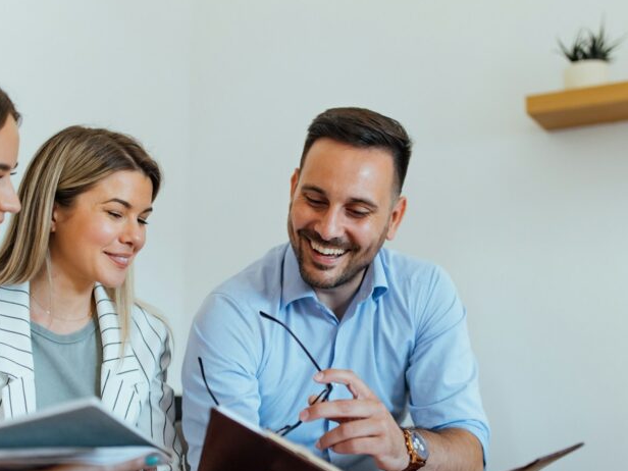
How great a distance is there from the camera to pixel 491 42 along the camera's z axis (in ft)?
9.98

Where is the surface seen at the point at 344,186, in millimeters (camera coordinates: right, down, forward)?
(55, -91, 1891)

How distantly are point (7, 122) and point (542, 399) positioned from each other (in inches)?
73.9

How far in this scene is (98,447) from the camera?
1.17 meters

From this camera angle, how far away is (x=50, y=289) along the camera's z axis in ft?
6.29

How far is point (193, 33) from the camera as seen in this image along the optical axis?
352cm

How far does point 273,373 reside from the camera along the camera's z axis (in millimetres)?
1870

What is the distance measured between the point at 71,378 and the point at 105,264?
0.22 meters

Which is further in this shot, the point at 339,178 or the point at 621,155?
the point at 621,155

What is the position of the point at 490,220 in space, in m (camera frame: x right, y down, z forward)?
(0.51, -0.04, 2.96)

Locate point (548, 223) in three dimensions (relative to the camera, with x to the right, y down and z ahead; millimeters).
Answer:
(655, -32, 2878)

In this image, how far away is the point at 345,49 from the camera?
3262 mm

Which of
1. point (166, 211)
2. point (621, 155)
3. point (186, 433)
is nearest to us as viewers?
point (186, 433)

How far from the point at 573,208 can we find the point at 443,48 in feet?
2.10

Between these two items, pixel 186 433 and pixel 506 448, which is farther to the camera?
pixel 506 448

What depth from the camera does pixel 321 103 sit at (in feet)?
10.7

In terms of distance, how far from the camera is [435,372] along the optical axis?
1.89 metres

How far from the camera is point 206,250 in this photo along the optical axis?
3.37 m

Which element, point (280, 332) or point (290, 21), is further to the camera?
point (290, 21)

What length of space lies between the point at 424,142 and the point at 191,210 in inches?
33.0

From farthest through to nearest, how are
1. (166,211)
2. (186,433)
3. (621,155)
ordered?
(166,211) > (621,155) > (186,433)

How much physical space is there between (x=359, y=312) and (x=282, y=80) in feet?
5.16

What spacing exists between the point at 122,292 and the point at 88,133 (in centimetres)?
32
